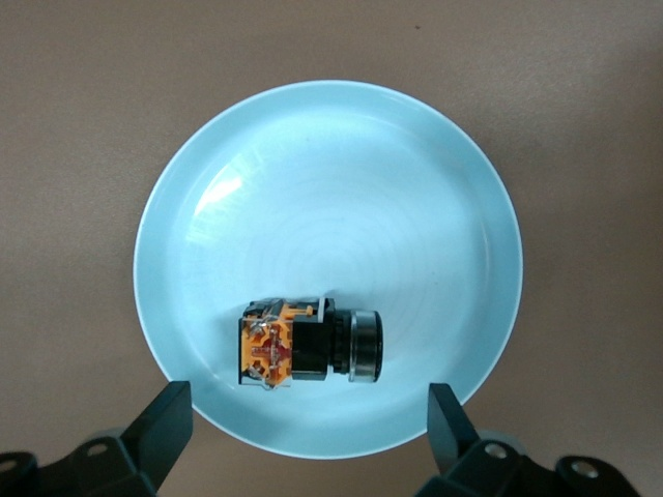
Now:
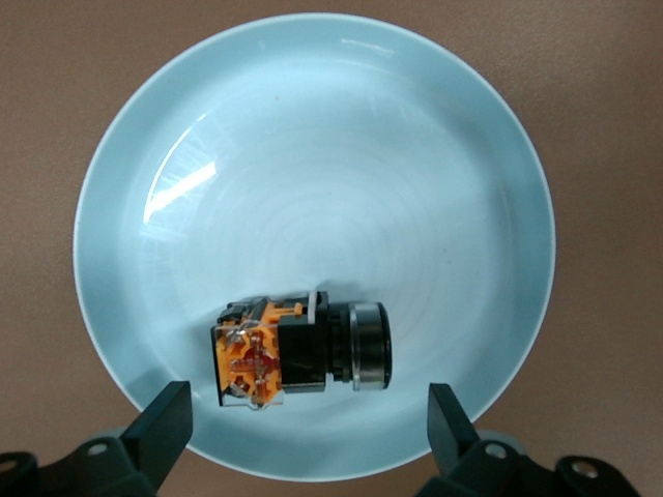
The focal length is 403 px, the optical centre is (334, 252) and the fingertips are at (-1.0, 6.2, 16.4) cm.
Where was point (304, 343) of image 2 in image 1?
[312, 338]
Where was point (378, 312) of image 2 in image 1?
[374, 318]
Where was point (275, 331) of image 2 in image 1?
[290, 326]
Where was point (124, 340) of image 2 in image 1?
[164, 324]
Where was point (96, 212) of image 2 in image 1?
[155, 219]
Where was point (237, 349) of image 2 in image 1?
[258, 338]
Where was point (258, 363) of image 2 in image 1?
[273, 352]
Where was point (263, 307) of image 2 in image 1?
[280, 306]
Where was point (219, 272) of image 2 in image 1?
[245, 275]
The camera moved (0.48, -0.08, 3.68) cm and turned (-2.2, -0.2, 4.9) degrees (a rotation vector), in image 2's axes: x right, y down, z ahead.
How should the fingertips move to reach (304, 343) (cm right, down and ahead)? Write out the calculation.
In image 1: (312, 338)
Lens distortion: small
Corrected for the turn = (312, 338) rotated by (2.2, 0.2, -4.9) degrees = (320, 323)
Parallax in y = 323 - 343 = -20 px
Pixels from centre = 323 - 252 = 71 px
Depth = (focal length · move down - pixels from centre · move ahead) / parallax = (403 · (-0.08) - 71 · 3.68) / (-20) = (-32.24 - 261.28) / (-20) = -293.52 / (-20) = 14.7 cm
Right of the camera = (x - centre x) · depth / focal length = (304 - 334) · 14.7 / 403 = -1.1 cm
Down from the camera = (y - centre y) · depth / focal length = (343 - 252) · 14.7 / 403 = 3.3 cm
Offset = (right, down, depth) - fingertips = (-1.1, 3.3, 14.7) - (-1.0, 6.2, 16.4) = (-0.1, -2.9, -1.7) cm
Between the fingers? no
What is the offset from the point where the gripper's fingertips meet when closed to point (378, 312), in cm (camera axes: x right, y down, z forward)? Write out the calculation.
In image 1: (374, 318)
Lens distortion: small
Corrected for the turn = (374, 318) rotated by (2.2, 0.2, -4.9) degrees = (380, 299)
Parallax in y = 299 - 312 = -13 px
Pixels from centre = 299 - 252 = 47 px
Depth = (focal length · move down - pixels from centre · move ahead) / parallax = (403 · (-0.08) - 47 · 3.68) / (-13) = (-32.24 - 172.96) / (-13) = -205.2 / (-13) = 15.8 cm
Right of the camera = (x - centre x) · depth / focal length = (378 - 334) · 15.8 / 403 = 1.7 cm
Down from the camera = (y - centre y) · depth / focal length = (312 - 252) · 15.8 / 403 = 2.4 cm
Offset = (right, down, depth) - fingertips = (1.7, 2.4, 15.8) - (-1.0, 6.2, 16.4) = (2.7, -3.8, -0.6) cm
Between the fingers? no
